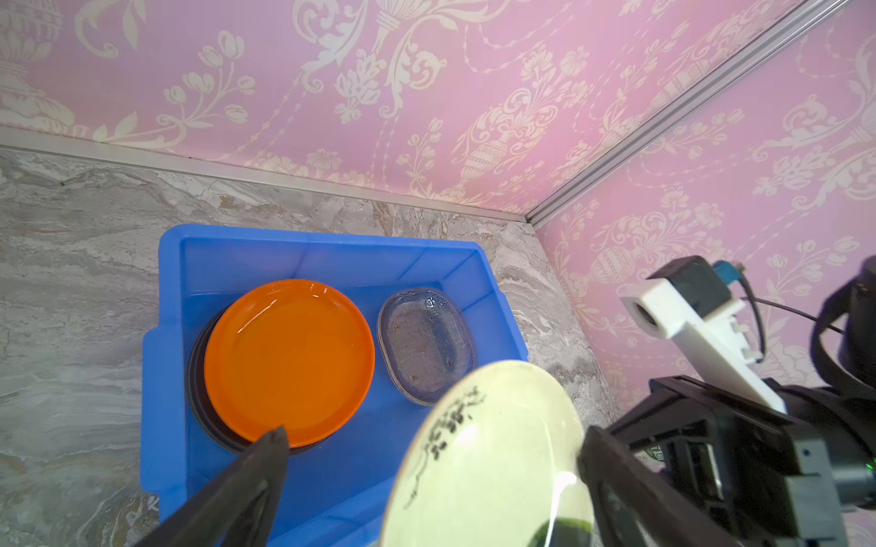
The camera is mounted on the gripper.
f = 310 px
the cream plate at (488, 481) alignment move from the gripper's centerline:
right 31 mm, then down 88 mm
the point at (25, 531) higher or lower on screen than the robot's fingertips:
lower
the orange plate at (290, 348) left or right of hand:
left
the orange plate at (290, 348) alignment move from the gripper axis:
left 140 mm, then down 115 mm
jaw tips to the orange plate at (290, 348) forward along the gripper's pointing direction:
179 mm
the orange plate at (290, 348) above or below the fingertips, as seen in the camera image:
above
